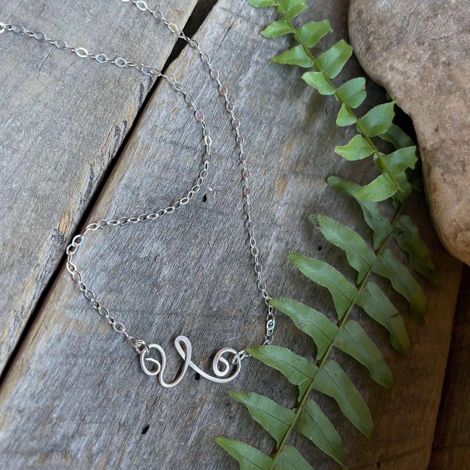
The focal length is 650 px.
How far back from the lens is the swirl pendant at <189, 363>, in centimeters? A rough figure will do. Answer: About 16 cm from the camera.
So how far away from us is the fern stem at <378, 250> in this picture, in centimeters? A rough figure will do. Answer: Approximately 18 cm.
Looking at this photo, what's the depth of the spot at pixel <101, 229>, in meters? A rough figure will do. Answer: 0.16 m, roughly.
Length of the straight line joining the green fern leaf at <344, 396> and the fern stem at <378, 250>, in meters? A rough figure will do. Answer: Roughly 0.04 m in a straight line.
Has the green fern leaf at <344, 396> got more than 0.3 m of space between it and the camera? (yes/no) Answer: no
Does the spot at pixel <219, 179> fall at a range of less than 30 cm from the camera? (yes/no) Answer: yes
